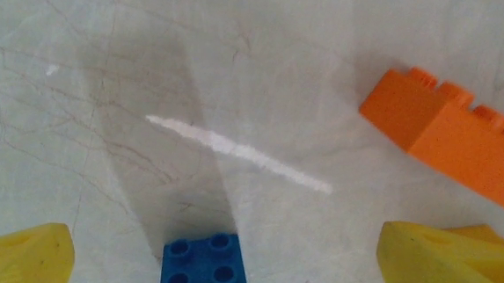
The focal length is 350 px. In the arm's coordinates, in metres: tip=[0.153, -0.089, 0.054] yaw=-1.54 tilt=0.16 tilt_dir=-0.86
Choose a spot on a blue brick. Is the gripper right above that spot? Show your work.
Blue brick: pixel (206, 277)
Going straight down, the gripper lands at: (210, 166)
Offset right in the picture ≈ -0.004 m
Offset up in the picture ≈ -0.036 m
Picture right, in the arm's axes = (cos(yaw), sin(yaw)) = (cos(-1.54), sin(-1.54)) = (0.031, -1.000)
Picture up, in the arm's axes = (-sin(yaw), cos(yaw)) = (1.000, 0.031)
Move = offset right × picture right + offset up × picture up = -0.004 × (0.031, -1.000) + (-0.036) × (1.000, 0.031) = (-0.036, 0.003) m
New position = tip + move = (0.153, -0.089) + (-0.036, 0.003) = (0.117, -0.086) m
Length of the move = √((-0.036)² + 0.003²) = 0.036 m
Lined up (within 0.02 m)? 0.036 ≥ 0.02, so no
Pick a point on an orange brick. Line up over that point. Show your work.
Orange brick: pixel (442, 131)
Going straight down, the gripper lands at: (210, 166)
Offset right in the picture ≈ 0.063 m
Offset up in the picture ≈ 0.025 m
Picture right, in the arm's axes = (cos(yaw), sin(yaw)) = (cos(-1.54), sin(-1.54)) = (0.031, -1.000)
Picture up, in the arm's axes = (-sin(yaw), cos(yaw)) = (1.000, 0.031)
Move = offset right × picture right + offset up × picture up = 0.063 × (0.031, -1.000) + 0.025 × (1.000, 0.031) = (0.027, -0.062) m
New position = tip + move = (0.153, -0.089) + (0.027, -0.062) = (0.180, -0.151) m
Length of the move = √(0.027² + (-0.062)²) = 0.068 m
Already lined up (within 0.02 m)? 0.068 ≥ 0.02, so no
